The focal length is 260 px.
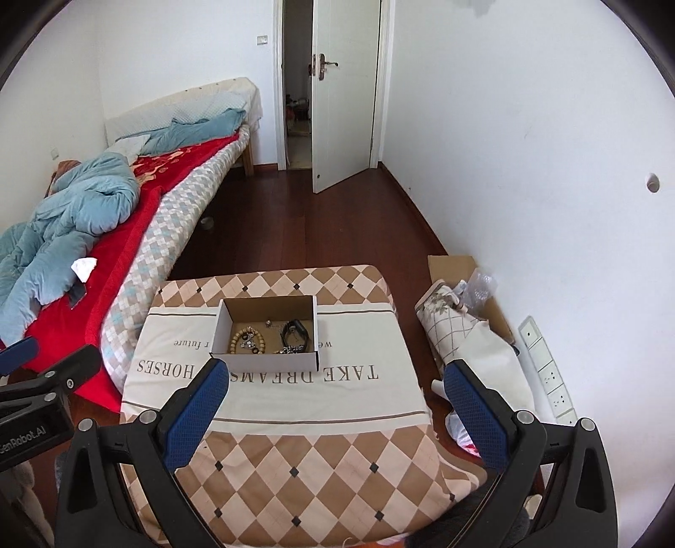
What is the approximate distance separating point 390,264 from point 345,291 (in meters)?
0.823

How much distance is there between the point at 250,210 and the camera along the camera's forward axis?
5.627ft

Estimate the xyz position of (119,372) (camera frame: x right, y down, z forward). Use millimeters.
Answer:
(-509, 201, 430)

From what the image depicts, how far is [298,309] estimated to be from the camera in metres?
0.498

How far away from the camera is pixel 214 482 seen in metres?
0.287

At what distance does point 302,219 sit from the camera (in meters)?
1.624

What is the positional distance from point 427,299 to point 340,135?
4.873 ft

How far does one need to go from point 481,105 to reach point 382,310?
976 millimetres

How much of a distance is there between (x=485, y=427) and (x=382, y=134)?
2489 millimetres

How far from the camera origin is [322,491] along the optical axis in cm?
29.6

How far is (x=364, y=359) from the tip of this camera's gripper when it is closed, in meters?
0.350

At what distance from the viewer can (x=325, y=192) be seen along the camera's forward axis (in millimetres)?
1910

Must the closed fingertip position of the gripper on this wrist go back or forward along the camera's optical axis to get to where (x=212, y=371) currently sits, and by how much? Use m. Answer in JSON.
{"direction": "back", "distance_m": 0.034}

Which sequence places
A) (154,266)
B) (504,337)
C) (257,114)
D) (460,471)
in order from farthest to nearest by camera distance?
(257,114)
(504,337)
(154,266)
(460,471)

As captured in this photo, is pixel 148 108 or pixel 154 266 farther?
pixel 148 108

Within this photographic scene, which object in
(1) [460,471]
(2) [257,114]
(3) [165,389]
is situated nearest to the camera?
(1) [460,471]

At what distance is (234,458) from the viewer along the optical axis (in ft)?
1.055

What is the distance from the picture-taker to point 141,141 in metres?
1.471

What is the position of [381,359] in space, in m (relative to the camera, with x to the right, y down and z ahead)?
(0.085, 0.135, 0.463)

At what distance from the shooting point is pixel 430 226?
146.8 cm

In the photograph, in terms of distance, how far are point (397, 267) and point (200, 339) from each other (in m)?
1.066

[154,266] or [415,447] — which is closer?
[415,447]

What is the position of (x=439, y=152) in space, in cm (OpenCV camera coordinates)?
(57.0, -73.6, 121.3)

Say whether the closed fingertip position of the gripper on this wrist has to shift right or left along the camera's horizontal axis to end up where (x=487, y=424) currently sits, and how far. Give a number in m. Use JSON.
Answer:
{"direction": "right", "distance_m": 0.050}

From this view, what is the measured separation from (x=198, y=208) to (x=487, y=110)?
1248 millimetres

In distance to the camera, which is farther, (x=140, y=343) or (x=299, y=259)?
(x=299, y=259)

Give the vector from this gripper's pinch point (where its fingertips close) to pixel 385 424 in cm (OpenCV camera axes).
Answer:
(8.0, 18.8, 24.6)
